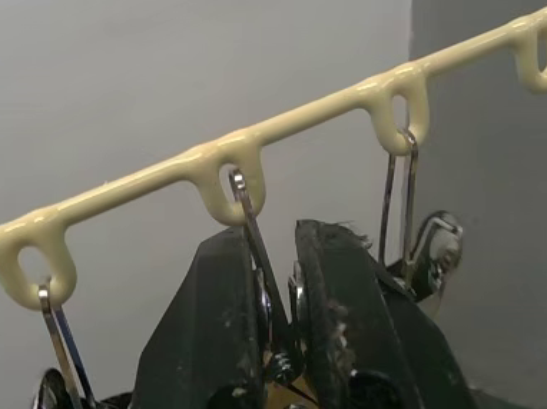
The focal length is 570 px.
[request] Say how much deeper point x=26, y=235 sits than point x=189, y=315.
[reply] 2.8 centimetres.
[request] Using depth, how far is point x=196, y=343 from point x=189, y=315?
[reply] 0.6 centimetres.
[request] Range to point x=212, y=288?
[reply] 8.1 centimetres.
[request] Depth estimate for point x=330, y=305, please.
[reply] 7.5 centimetres.
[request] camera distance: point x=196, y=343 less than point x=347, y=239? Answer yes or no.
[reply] Yes.
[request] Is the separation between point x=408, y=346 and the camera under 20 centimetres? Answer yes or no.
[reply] Yes.
